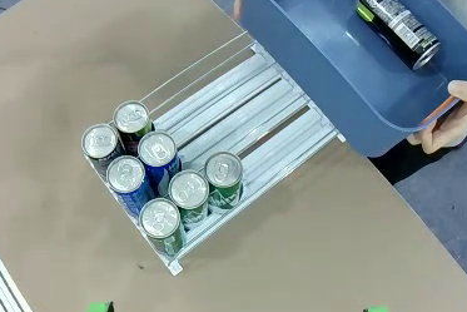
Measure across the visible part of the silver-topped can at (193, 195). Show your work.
True size ≈ 4.5 cm
Opposite edges: (176, 204), (208, 189)
Size in the image = √((208 - 176)² + (204 - 189)²) = 35 px
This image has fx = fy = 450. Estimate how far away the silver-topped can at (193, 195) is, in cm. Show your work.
Depth = focal length · true size / size in the image = 450 · 4.5 / 35 = 57.9 cm
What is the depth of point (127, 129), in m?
0.62
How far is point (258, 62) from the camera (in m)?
0.80
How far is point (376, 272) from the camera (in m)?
0.69
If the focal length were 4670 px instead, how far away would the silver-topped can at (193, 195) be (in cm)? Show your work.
Depth = focal length · true size / size in the image = 4670 · 4.5 / 35 = 600.4 cm
